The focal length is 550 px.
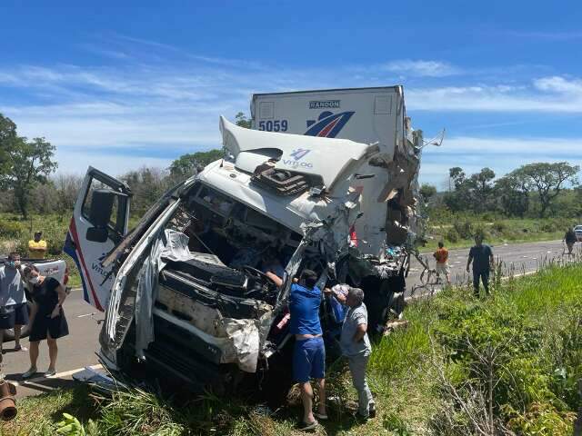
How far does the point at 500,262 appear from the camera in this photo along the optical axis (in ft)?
40.3

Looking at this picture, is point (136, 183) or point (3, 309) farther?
point (136, 183)

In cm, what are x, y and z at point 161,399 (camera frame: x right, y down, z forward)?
(-109, 153, 463)

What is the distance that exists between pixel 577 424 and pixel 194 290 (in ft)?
9.66

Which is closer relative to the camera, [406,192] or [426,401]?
[426,401]

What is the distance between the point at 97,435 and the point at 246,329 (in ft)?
4.71

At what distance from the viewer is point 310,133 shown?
844cm

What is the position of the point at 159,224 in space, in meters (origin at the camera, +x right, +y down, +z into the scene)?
(-1.29, 0.07, 5.36)

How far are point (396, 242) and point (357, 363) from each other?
11.4 feet

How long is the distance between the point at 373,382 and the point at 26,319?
4.71 m

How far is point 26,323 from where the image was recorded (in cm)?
752

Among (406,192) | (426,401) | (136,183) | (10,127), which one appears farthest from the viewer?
(10,127)

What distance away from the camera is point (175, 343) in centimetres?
483

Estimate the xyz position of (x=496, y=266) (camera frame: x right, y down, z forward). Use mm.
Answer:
(4587, 1088, 12258)

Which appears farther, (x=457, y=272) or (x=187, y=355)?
(x=457, y=272)

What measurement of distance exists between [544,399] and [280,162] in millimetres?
3363

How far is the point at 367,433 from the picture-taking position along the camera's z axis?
4.90 metres

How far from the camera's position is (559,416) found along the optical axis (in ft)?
13.8

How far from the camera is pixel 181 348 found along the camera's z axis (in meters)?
4.79

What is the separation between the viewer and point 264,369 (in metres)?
4.91

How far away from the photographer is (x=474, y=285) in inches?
464

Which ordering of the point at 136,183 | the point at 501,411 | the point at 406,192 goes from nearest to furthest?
the point at 501,411, the point at 406,192, the point at 136,183

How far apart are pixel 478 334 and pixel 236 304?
2125 mm
